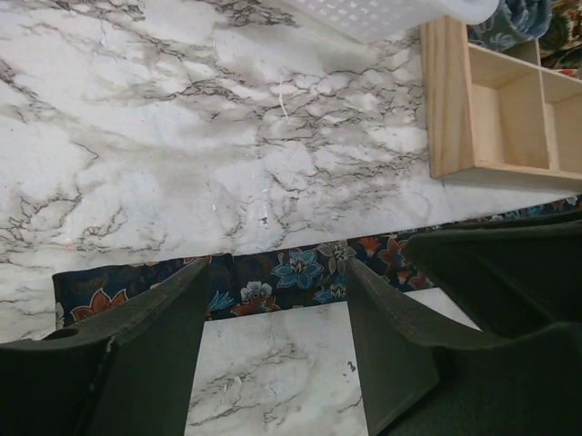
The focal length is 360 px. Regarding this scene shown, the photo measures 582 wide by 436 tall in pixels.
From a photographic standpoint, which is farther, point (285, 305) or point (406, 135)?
point (406, 135)

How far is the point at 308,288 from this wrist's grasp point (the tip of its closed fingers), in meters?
0.121

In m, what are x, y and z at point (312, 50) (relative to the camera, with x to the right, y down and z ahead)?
(0.016, -0.147, 0.302)

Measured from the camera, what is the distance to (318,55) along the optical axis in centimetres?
30.4

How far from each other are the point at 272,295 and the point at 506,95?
0.343 m

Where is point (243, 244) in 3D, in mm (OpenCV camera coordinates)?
(-37, 16, 257)

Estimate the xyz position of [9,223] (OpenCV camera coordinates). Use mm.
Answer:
(-161, 1, 199)

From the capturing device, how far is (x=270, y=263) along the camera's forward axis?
24.9 cm

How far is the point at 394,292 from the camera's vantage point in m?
0.106

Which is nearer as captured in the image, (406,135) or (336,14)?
(336,14)

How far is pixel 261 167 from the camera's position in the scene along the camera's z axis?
270mm

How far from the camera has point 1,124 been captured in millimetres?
202

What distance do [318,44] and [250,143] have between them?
114 mm

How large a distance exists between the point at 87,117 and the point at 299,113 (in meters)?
0.152

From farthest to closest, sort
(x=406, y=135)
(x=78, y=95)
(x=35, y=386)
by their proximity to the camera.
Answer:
(x=406, y=135) > (x=78, y=95) > (x=35, y=386)

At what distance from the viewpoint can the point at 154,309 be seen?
93 millimetres

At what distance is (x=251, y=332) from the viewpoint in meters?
0.253

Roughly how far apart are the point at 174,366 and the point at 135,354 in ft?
0.093

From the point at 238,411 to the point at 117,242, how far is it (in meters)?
0.140

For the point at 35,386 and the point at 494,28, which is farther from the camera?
the point at 494,28

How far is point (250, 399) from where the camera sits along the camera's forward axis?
24.8cm

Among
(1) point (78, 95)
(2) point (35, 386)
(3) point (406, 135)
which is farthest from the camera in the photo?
(3) point (406, 135)

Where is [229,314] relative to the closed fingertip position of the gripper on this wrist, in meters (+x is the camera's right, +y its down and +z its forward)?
(-0.037, 0.043, 0.091)

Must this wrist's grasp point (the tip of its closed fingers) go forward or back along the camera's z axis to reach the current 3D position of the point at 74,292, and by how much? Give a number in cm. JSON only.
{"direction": "forward", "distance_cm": 3.1}

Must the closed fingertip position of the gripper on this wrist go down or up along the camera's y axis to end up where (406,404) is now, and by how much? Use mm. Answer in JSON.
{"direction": "down", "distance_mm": 19}

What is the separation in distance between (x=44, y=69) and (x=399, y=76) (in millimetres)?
289

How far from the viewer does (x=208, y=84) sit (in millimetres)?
259
